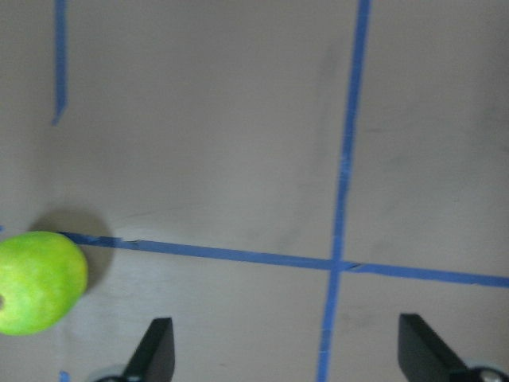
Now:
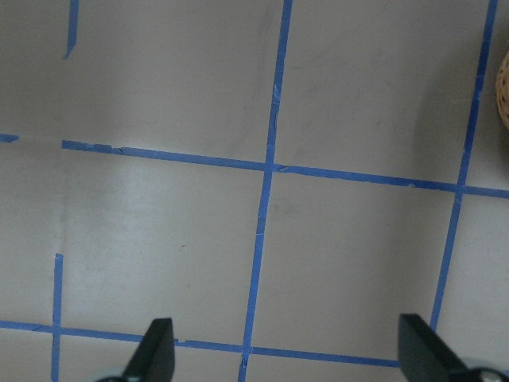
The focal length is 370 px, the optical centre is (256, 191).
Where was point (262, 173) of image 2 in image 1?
[326, 272]
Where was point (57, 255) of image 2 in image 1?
[62, 372]
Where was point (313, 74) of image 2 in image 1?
[401, 137]
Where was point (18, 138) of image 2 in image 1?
[5, 228]
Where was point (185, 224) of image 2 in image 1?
[223, 338]
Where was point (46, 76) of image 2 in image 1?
[33, 149]
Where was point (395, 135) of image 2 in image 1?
out of view
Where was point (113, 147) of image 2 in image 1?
[124, 240]
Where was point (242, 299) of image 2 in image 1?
out of view
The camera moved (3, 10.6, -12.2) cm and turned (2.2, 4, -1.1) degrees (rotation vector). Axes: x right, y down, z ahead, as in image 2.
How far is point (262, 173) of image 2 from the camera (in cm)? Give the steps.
In image 1: (326, 272)
Lens distortion: small
Without the rotation = (326, 272) rotated by (-2.2, -4, 1.1) degrees = (298, 287)
Disparity in y = 287 - 173 = 114 px
Pixels from centre = 287 - 191 = 96 px
Depth = (focal length × move down - pixels from centre × move ahead) / disparity = (370 × 10.6 - 96 × (-12.2)) / 114 = (3922 - (-1171.2)) / 114 = 5093.2 / 114 = 44.7 cm
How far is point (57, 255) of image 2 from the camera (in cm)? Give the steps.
In image 1: (62, 372)
Lens distortion: small
Without the rotation = (62, 372) rotated by (-2.2, -4, 1.1) degrees = (19, 394)
Disparity in y = 394 - 255 = 139 px
Pixels from centre = 394 - 191 = 203 px
Depth = (focal length × move down - pixels from centre × move ahead) / disparity = (370 × 10.6 - 203 × (-12.2)) / 139 = (3922 - (-2476.6)) / 139 = 6398.6 / 139 = 46.0 cm
